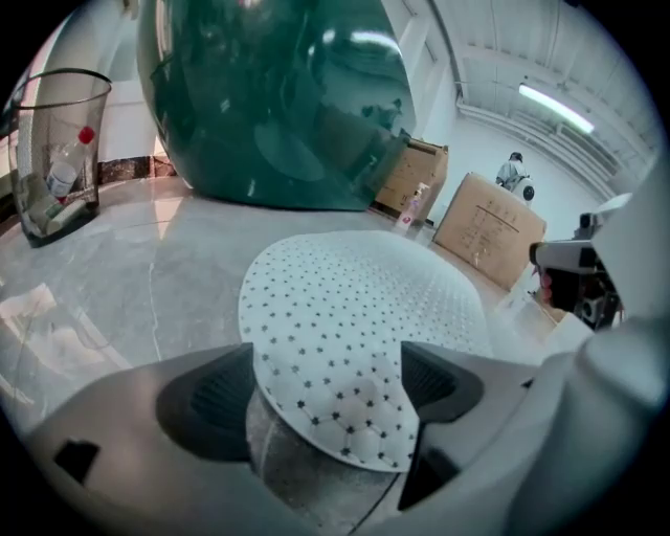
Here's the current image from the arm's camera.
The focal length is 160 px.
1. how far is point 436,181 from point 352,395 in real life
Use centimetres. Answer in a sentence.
Taking depth into account, point 352,395 and point 436,181 are 110.2 centimetres apart.
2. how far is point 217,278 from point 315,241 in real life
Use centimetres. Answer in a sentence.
Taking depth into account, point 315,241 and point 217,278 are 16.9 centimetres apart.
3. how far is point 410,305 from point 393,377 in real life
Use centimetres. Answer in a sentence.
Taking depth into account, point 393,377 and point 410,305 are 11.6 centimetres apart.
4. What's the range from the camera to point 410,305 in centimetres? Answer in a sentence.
Measured from the camera, point 410,305 is 20.0 centimetres away.
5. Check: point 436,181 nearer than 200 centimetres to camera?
Yes.
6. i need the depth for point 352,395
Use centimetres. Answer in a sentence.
In this image, the depth of point 352,395 is roughly 8.7 centimetres.
